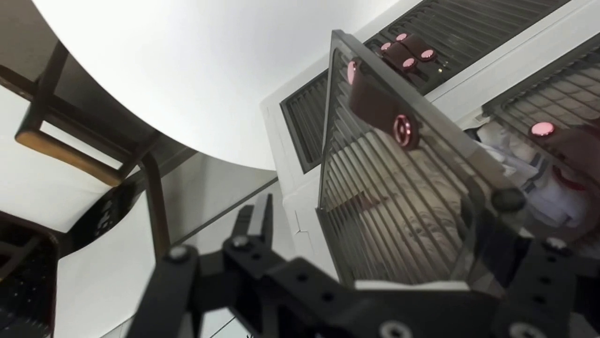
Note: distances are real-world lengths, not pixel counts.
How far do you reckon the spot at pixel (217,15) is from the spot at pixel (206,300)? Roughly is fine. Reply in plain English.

Looks like 529 mm.

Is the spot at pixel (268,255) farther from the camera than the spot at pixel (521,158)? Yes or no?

No

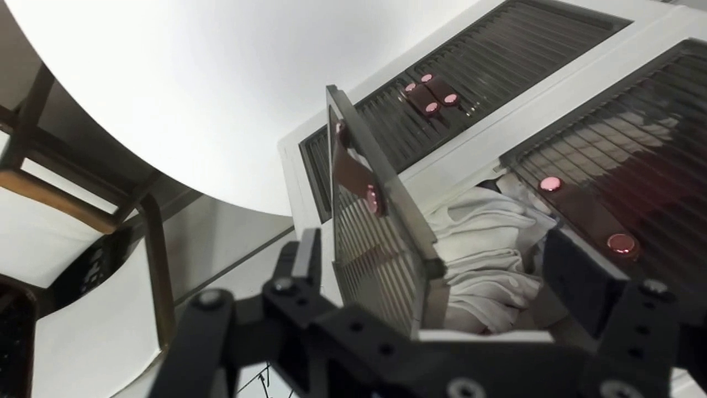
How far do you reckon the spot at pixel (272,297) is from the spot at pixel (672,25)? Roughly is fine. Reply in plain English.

Looks like 466 mm.

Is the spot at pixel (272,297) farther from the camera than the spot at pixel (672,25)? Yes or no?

No

